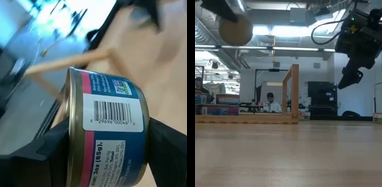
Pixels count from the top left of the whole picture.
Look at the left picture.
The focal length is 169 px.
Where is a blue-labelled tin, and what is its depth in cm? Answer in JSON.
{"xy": [106, 129], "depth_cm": 8.3}
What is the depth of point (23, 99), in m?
2.41
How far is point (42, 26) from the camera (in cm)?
332.2
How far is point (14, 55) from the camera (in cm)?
315.7
